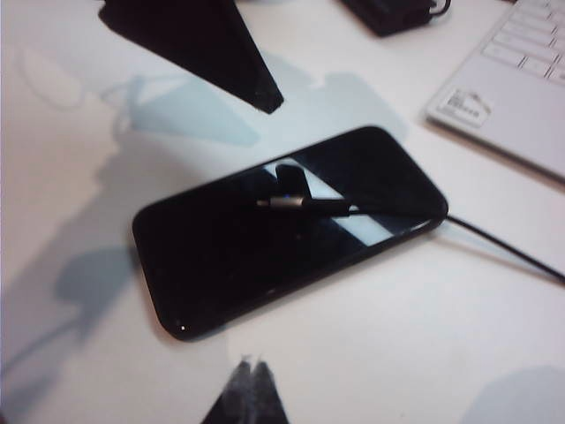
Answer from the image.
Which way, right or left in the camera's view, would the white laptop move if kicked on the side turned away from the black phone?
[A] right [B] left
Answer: B
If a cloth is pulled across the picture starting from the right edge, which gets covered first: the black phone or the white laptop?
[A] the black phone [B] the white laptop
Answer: B
